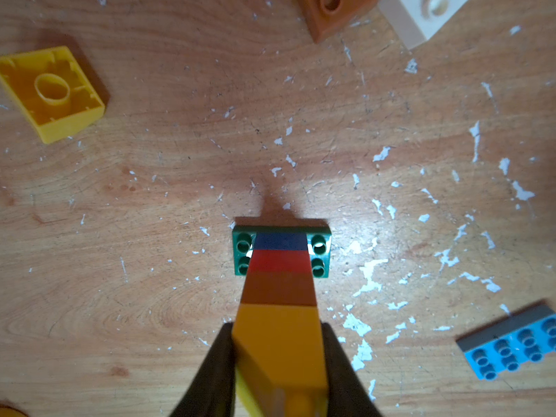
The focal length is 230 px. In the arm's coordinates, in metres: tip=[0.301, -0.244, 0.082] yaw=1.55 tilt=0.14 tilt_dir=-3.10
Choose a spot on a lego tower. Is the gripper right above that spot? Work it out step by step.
Lego tower: at (279, 274)
Spot straight below the gripper: (273, 333)
Error right in the image ≈ 0.003 m
Error up in the image ≈ 0.013 m
Image right, in the arm's axes = (cos(yaw), sin(yaw)) = (cos(1.55), sin(1.55)) = (0.021, 1.000)
Image up, in the arm's axes = (-sin(yaw), cos(yaw)) = (-1.000, 0.021)
Move = error right × image right + error up × image up = 0.003 × (0.021, 1.000) + 0.013 × (-1.000, 0.021) = (-0.013, 0.003) m
Target = tip + move = (0.301, -0.244) + (-0.013, 0.003) = (0.288, -0.241) m
Distance to move = √((-0.013)² + 0.003²) = 0.013 m
Lined up (within 0.02 m)? 0.013 < 0.02, so yes
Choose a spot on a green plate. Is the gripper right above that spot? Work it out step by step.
Green plate: at (244, 248)
Spot straight below the gripper: (273, 333)
Error right in the image ≈ -0.019 m
Error up in the image ≈ 0.003 m
Image right, in the arm's axes = (cos(yaw), sin(yaw)) = (cos(1.55), sin(1.55)) = (0.021, 1.000)
Image up, in the arm's axes = (-sin(yaw), cos(yaw)) = (-1.000, 0.021)
Move = error right × image right + error up × image up = -0.019 × (0.021, 1.000) + 0.003 × (-1.000, 0.021) = (-0.003, -0.019) m
Target = tip + move = (0.301, -0.244) + (-0.003, -0.019) = (0.298, -0.263) m
Distance to move = √((-0.003)² + (-0.019)²) = 0.019 m
Lined up (within 0.02 m)? 0.019 < 0.02, so yes
